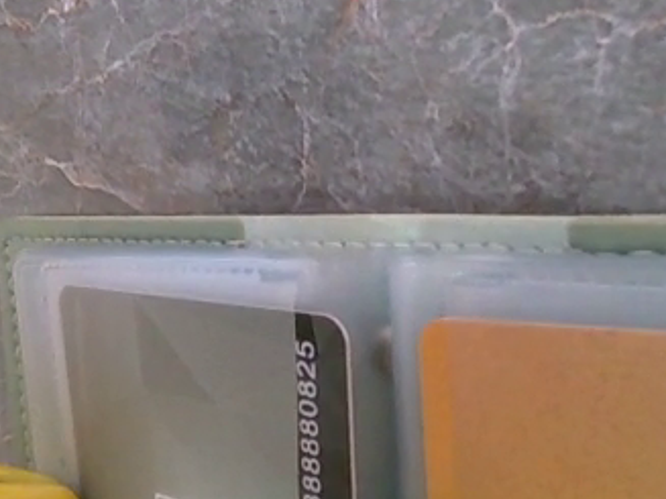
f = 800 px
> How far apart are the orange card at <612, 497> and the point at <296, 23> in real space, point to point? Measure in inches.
around 2.5 in
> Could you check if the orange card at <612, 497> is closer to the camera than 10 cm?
yes
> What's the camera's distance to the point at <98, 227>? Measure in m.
around 0.125 m
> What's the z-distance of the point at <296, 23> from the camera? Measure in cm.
around 9.7 cm
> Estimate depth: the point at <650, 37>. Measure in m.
around 0.074 m
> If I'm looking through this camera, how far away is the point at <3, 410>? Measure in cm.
around 15.0 cm
